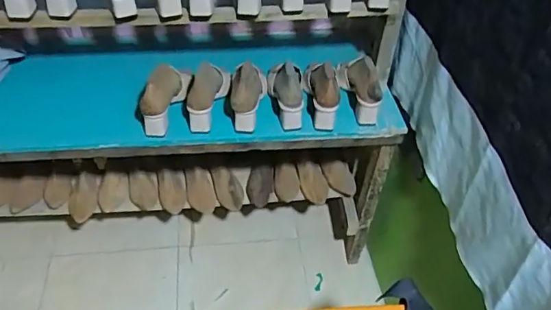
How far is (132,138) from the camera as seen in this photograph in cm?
114.6

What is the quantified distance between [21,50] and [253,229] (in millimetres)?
923

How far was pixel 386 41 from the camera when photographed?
1331mm

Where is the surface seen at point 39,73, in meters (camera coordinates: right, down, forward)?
(-0.632, -0.217, 1.339)

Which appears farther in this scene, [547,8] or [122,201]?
[122,201]

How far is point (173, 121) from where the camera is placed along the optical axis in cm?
117.5

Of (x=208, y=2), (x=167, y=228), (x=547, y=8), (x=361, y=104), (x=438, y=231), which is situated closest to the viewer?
(x=547, y=8)

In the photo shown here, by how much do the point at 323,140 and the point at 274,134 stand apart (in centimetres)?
12.4

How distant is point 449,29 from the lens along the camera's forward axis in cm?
103.7

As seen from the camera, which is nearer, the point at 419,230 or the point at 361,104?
the point at 361,104

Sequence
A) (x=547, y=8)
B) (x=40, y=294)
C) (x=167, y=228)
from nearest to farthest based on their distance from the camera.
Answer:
1. (x=547, y=8)
2. (x=40, y=294)
3. (x=167, y=228)

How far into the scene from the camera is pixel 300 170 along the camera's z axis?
1.609 m

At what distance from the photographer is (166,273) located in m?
1.643

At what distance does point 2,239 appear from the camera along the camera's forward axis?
1.692 m

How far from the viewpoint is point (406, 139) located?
1.328 meters

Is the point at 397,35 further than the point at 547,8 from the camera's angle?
Yes

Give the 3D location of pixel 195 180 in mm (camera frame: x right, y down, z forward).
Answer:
(-242, 76, 1519)

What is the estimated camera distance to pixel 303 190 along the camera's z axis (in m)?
1.600

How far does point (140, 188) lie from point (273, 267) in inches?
19.96

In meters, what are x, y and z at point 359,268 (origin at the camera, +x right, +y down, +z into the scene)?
(0.284, 0.384, 1.695)

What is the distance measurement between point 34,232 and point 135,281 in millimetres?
406

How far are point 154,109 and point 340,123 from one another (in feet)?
1.475

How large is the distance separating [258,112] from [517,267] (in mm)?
673
